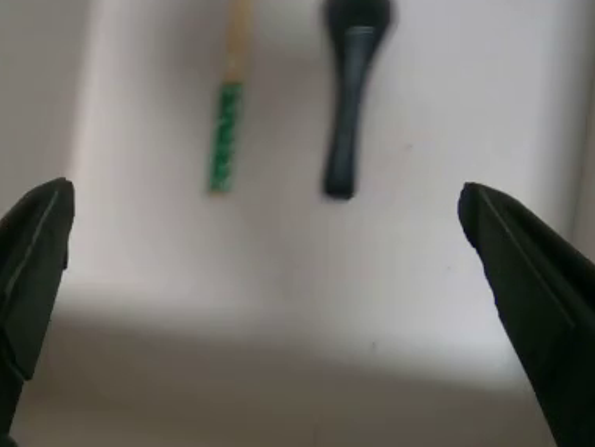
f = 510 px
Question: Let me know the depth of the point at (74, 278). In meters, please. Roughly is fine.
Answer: about 0.34 m

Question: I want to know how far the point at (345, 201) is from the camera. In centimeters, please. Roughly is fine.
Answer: about 36 cm

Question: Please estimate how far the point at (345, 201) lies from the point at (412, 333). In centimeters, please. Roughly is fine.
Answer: about 10 cm

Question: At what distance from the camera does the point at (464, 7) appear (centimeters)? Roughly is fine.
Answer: about 35 cm

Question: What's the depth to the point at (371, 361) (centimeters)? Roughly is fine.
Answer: about 36 cm

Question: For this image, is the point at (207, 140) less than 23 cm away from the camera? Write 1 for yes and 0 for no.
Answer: 0

